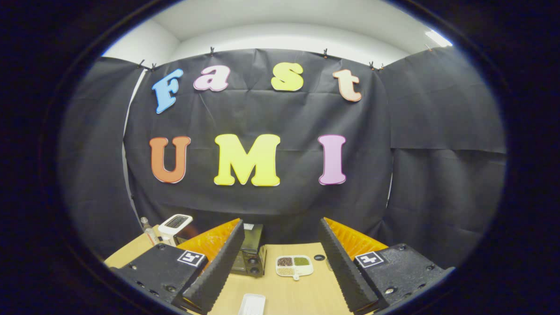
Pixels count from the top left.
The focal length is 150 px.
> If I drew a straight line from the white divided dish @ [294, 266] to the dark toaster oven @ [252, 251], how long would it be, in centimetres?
25.0
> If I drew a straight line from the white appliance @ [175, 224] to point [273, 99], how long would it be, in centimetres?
92.2
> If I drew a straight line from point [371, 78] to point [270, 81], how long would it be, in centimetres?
69.3
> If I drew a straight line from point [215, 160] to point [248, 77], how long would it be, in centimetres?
59.5
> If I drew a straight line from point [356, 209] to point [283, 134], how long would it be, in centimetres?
65.1
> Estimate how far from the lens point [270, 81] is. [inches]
30.8
